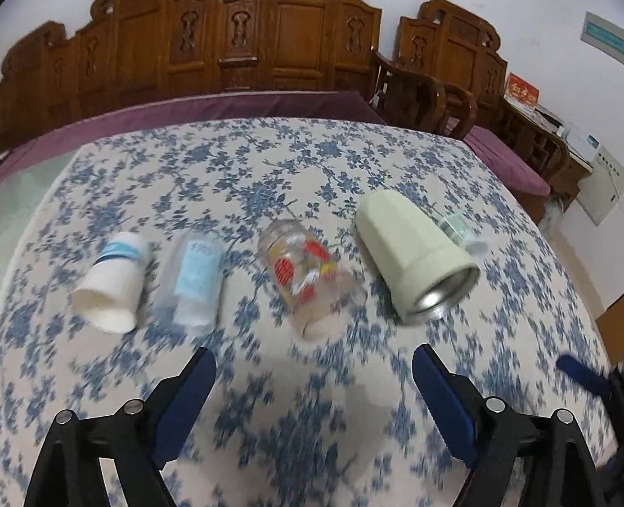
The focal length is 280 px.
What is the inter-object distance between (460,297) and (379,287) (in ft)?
0.302

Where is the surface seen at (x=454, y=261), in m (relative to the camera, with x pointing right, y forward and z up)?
(0.120, 0.212, -0.005)

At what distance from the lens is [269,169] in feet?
1.371

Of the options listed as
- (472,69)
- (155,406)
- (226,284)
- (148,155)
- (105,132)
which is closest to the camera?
(155,406)

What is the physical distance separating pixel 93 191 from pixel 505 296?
0.656 m

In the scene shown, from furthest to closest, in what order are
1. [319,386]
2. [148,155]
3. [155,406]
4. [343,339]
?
1. [148,155]
2. [343,339]
3. [319,386]
4. [155,406]

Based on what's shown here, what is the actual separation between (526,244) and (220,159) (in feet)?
1.854

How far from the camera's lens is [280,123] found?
537 millimetres

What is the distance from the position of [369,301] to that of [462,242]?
0.131 meters

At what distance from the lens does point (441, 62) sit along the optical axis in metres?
1.022

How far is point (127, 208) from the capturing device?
1.090 feet

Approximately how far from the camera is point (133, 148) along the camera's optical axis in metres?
0.438

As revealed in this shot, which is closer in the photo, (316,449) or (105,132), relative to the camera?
(316,449)

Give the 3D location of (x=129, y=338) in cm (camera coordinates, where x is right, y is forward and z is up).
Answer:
(-17.9, 21.8, -7.9)

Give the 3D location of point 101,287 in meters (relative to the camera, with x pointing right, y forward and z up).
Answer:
(-0.177, 0.182, -0.024)

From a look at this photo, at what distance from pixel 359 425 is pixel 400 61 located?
140.2 cm

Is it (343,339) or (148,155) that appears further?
(148,155)

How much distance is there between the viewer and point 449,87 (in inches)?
27.99

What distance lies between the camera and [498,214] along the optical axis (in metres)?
0.444

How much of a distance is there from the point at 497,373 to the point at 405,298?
6.27 inches

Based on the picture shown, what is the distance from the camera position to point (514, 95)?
1.110 metres

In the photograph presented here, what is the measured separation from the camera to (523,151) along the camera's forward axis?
1.048 m

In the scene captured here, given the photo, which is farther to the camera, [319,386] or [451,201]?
[451,201]
